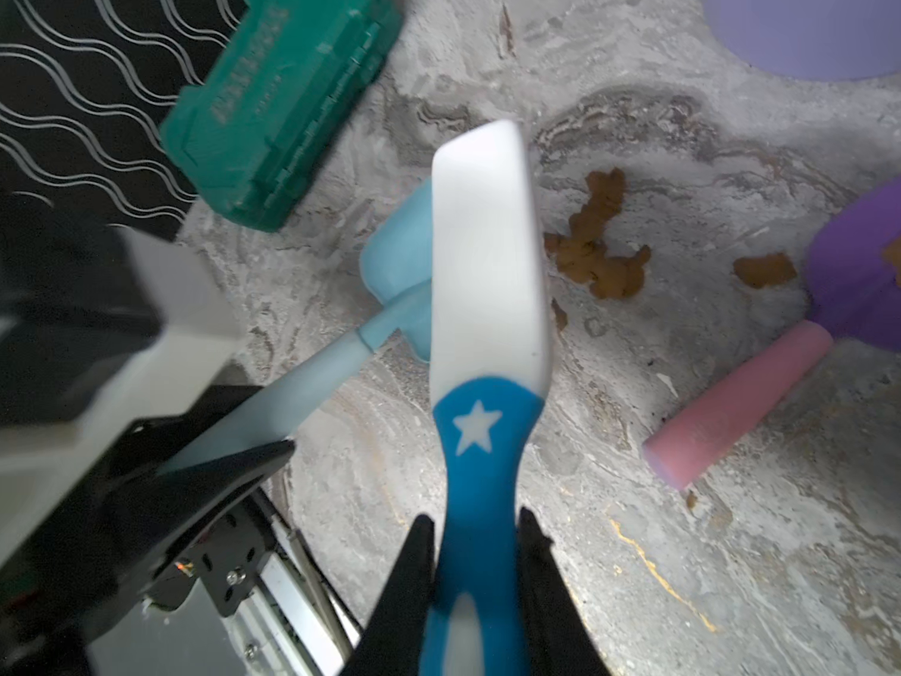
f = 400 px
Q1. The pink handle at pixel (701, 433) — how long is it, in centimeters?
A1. Around 10.6 cm

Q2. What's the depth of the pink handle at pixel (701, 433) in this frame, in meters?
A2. Around 0.190 m

